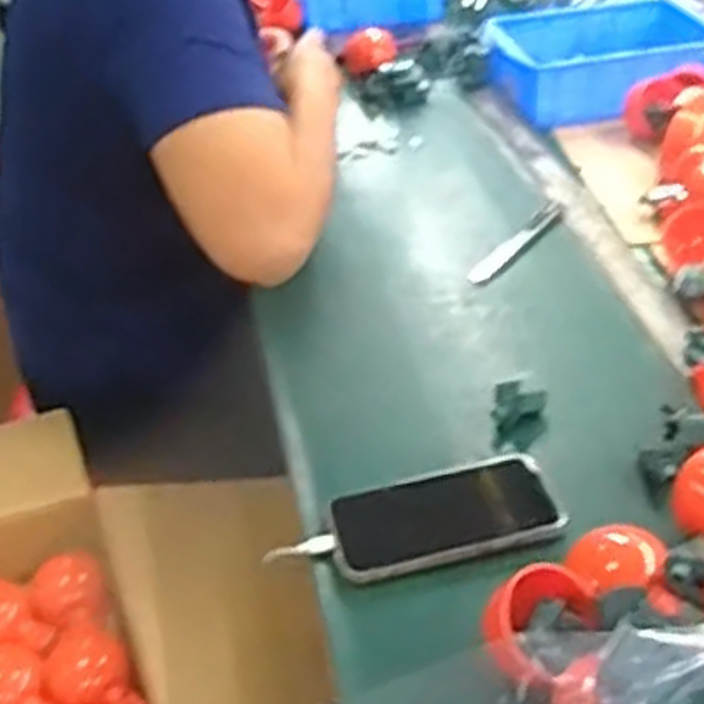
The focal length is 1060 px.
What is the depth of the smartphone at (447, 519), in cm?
69.7
